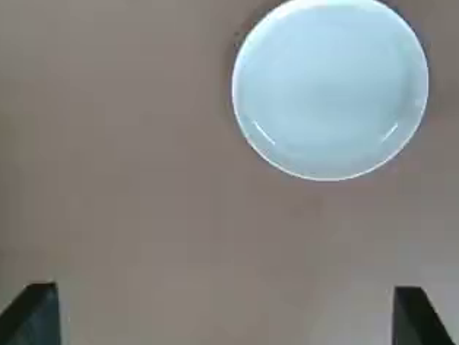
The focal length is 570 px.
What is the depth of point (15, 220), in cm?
60.0
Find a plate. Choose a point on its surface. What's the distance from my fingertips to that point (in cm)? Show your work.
Where the fingertips would meet: at (229, 294), depth ≈ 15.6 cm
Plate: at (331, 76), depth ≈ 54.9 cm
Forward = object depth - fingertip depth = 54.9 - 15.6 = 39.3 cm
Right of the fingertips ≈ 7.7 cm
Down from the fingertips ≈ -8.3 cm
Straight-line distance = sqrt(forward^2 + right^2 + down^2) = sqrt(39.3^2 + 7.7^2 + (-8.3)^2) = 40.9 cm
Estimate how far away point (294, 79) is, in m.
0.549
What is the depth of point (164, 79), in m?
0.555
